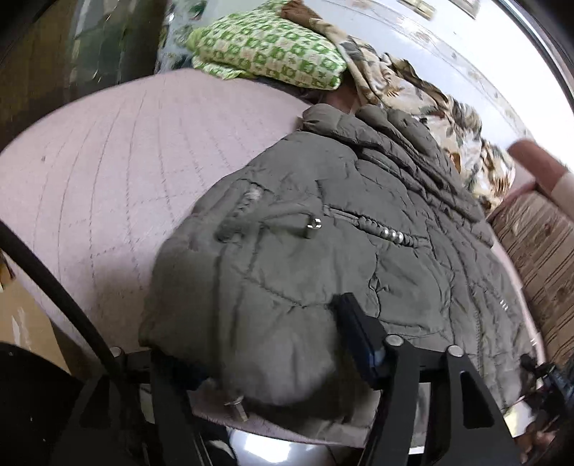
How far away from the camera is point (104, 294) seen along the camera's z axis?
0.09 metres

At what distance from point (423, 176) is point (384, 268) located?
26.3 cm

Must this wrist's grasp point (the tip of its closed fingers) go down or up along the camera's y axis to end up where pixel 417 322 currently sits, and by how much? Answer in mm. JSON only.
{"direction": "down", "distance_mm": 23}

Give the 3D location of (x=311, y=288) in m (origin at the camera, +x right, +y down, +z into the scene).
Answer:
(0.013, 0.025, 0.108)

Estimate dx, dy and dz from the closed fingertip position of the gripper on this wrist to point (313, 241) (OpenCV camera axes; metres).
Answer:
(0.016, -0.033, 0.003)

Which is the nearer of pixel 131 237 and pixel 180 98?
pixel 131 237

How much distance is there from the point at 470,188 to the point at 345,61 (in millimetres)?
595

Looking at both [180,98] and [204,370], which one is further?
[180,98]

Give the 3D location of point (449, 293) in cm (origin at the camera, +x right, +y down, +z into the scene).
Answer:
(15.9, 5.2, 16.8)

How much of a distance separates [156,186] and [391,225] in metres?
0.21

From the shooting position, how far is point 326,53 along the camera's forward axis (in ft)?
1.46

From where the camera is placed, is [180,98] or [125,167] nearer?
[125,167]

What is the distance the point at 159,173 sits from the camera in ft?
0.56

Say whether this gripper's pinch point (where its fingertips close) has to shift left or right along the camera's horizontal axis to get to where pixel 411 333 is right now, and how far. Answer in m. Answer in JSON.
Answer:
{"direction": "right", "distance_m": 0.082}

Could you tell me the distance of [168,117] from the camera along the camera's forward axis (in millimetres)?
258

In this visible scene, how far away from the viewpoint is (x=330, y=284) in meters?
0.12

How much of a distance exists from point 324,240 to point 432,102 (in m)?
0.81

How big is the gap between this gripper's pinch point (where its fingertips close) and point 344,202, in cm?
9.9

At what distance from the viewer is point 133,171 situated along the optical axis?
0.525 ft

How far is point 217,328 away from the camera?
0.239ft

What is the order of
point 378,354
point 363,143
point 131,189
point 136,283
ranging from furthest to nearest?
point 363,143
point 131,189
point 136,283
point 378,354

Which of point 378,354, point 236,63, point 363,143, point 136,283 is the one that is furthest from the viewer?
point 236,63

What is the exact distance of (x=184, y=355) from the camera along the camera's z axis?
66 millimetres

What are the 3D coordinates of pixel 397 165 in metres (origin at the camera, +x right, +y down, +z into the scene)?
(0.183, -0.123, 0.318)

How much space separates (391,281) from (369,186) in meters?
0.13

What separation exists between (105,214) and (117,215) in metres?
0.01

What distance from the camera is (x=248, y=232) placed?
115 mm
